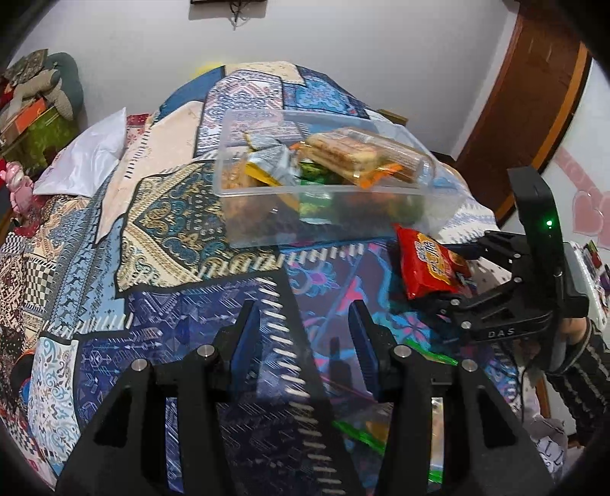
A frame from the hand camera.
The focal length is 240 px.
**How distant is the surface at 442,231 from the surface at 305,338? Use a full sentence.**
The straight-line distance between the surface at 305,338 and the surface at 442,231 is 0.236 m.

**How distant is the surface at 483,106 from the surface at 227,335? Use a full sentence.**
The straight-line distance between the surface at 227,335 and the surface at 483,106 is 2.383 m.

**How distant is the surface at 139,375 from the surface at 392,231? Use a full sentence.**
The straight-line distance between the surface at 392,231 and the surface at 139,375 is 0.246 m.

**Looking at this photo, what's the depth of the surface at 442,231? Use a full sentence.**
Along the camera's viewing axis, the surface at 442,231 is 0.279 m out.

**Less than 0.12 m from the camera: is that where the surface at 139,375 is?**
yes

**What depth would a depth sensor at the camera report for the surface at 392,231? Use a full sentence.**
Relative to the camera, the surface at 392,231 sits at a depth of 0.241 m.

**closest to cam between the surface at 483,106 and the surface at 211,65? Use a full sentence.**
Between the surface at 483,106 and the surface at 211,65, the one that comes first in depth is the surface at 211,65.

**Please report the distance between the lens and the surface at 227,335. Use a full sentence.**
Relative to the camera, the surface at 227,335 sits at a depth of 0.090 m.

